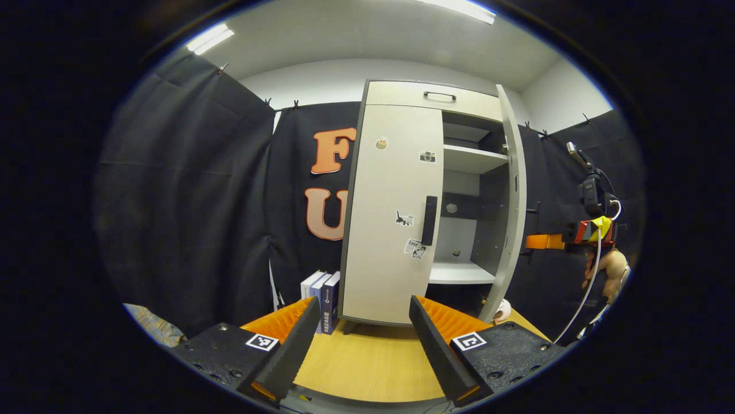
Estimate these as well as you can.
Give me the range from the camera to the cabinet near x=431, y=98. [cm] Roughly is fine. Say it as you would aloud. fifty centimetres
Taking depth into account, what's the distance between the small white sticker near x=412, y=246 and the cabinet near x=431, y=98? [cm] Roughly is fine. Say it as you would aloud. fifty-six centimetres
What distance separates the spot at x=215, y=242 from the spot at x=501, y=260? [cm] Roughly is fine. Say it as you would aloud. one hundred twenty-two centimetres
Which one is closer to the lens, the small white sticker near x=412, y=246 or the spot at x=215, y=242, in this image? the small white sticker near x=412, y=246
